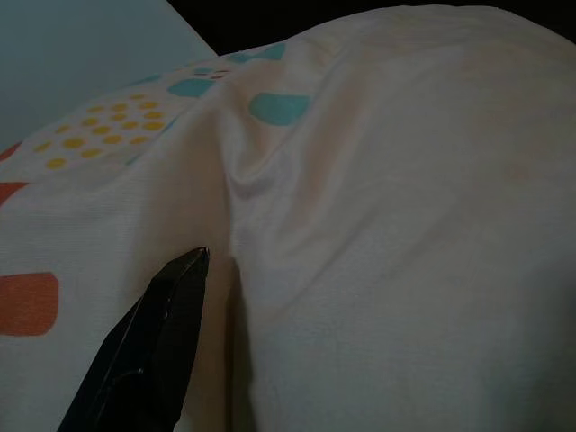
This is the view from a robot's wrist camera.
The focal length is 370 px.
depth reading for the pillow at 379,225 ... 95 millimetres
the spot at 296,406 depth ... 88 millimetres
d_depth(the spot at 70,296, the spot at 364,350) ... 25 millimetres
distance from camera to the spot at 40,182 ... 130 millimetres
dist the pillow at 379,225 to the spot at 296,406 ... 50 millimetres
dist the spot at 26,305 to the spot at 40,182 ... 46 millimetres
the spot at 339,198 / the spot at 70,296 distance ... 84 millimetres
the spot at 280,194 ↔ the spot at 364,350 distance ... 57 millimetres
